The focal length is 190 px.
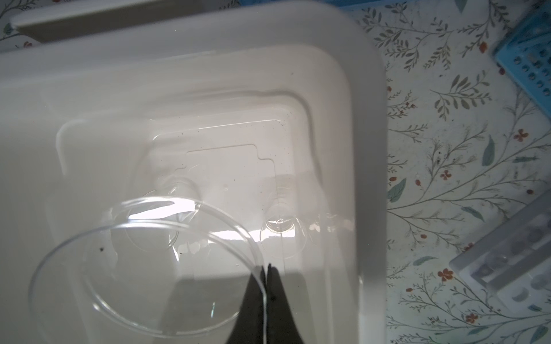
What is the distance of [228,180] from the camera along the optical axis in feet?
0.850

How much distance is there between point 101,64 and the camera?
0.243 ft

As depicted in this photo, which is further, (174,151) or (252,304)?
(174,151)

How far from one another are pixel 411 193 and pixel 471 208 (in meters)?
0.076

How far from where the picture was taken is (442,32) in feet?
0.693

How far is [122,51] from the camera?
7.2 centimetres

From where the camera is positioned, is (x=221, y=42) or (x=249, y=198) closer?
(x=221, y=42)

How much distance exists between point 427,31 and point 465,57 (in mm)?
51

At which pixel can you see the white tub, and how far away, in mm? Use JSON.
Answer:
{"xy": [368, 149], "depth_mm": 74}

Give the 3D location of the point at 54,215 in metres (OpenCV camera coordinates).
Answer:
(-0.167, 0.035, 0.152)

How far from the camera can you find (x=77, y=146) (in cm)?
17.0

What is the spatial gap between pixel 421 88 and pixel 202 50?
259mm

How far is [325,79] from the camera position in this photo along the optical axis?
0.267 ft

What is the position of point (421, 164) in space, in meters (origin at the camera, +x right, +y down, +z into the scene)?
(0.194, -0.004, 0.239)

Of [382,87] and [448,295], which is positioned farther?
[448,295]

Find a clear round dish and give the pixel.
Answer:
(143, 268)

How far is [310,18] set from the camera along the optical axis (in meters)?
0.066

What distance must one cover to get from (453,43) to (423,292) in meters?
0.299

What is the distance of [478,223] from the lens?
9.75 inches
